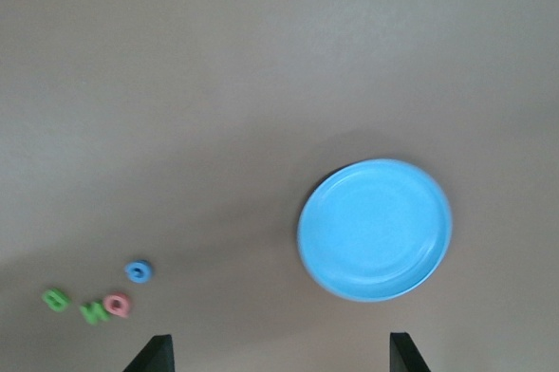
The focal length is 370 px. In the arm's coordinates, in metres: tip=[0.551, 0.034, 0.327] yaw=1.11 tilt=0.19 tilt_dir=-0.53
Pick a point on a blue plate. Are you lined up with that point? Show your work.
Blue plate: pixel (374, 231)
Going straight down, the gripper lands at: (297, 177)
Offset right in the image ≈ 0.102 m
Offset up in the image ≈ -0.075 m
Image right, in the arm's axes = (cos(yaw), sin(yaw)) = (cos(1.11), sin(1.11)) = (0.445, 0.896)
Image up, in the arm's axes = (-sin(yaw), cos(yaw)) = (-0.896, 0.445)
Move = offset right · image right + offset up · image up = 0.102 · (0.445, 0.896) + (-0.075) · (-0.896, 0.445) = (0.113, 0.058) m
Target = tip + move = (0.551, 0.034) + (0.113, 0.058) = (0.664, 0.092) m
Distance to move = √(0.113² + 0.058²) = 0.127 m
Lined up (within 0.02 m)? 0.127 ≥ 0.02, so no
